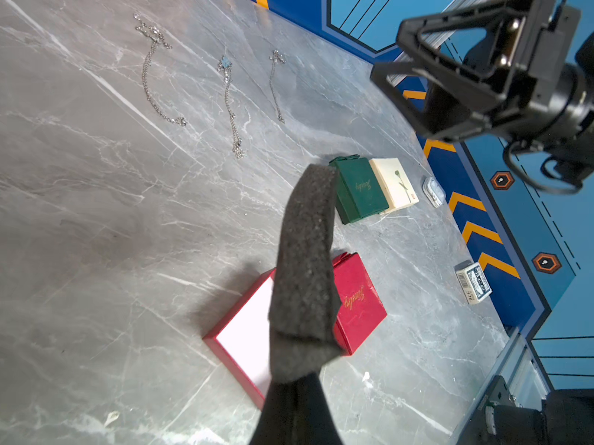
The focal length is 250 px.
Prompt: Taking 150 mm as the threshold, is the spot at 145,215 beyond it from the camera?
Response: Yes.

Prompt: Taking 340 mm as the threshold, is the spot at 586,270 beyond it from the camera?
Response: Yes.

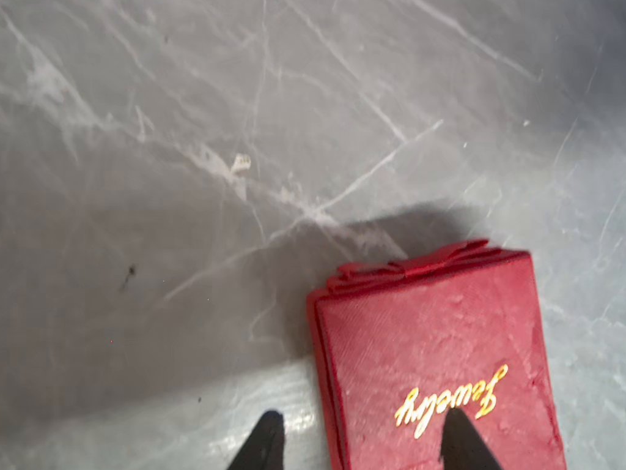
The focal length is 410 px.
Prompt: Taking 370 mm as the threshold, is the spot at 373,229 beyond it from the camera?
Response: No.

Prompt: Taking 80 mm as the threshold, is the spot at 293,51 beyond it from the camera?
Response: Yes.

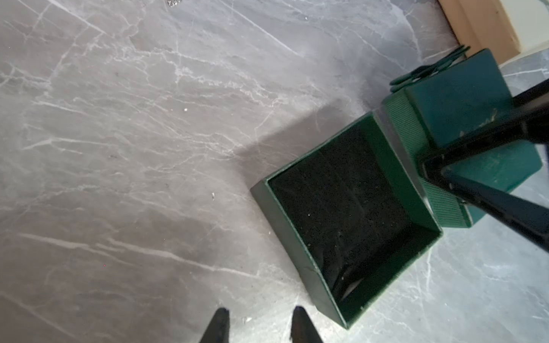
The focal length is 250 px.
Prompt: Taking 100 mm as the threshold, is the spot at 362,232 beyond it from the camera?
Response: Yes.

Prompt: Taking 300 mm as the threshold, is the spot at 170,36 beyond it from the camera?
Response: No.

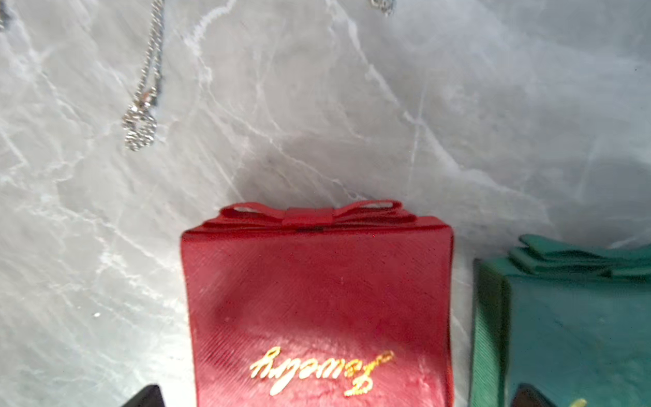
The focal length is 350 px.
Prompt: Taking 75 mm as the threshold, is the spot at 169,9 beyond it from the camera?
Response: Yes.

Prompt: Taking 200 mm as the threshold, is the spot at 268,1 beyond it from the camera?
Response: No.

